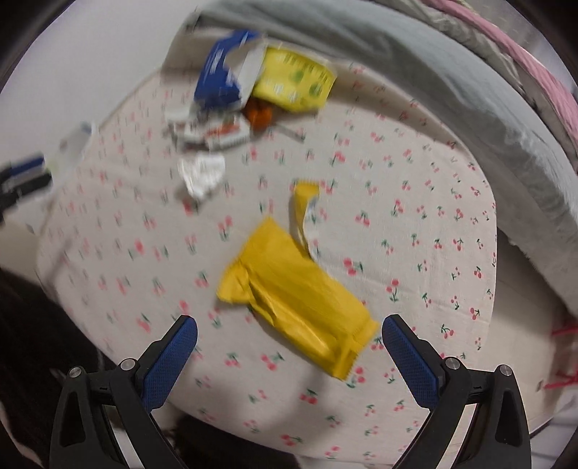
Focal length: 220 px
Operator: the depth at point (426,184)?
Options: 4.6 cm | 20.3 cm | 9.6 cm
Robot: 20.3 cm
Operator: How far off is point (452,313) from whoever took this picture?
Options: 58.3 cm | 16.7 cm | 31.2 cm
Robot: 16.7 cm
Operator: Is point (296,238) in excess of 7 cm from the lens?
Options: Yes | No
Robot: Yes
